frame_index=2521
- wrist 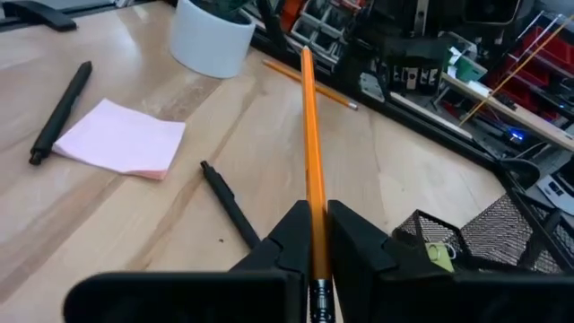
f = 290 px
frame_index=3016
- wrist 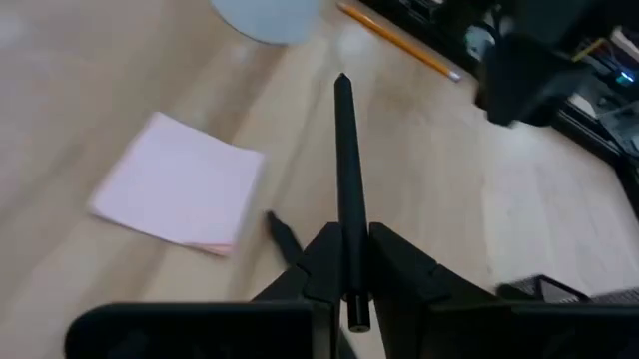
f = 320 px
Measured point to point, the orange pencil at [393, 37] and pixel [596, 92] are 423 cm apart.
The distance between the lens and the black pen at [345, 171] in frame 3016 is 12 cm.
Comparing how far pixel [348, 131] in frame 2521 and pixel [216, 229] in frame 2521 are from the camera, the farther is pixel [348, 131] in frame 2521.
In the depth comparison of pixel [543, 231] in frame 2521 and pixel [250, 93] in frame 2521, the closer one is pixel [543, 231] in frame 2521.
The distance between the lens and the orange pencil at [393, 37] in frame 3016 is 40 cm.
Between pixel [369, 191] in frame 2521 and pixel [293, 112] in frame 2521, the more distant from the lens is pixel [293, 112] in frame 2521.
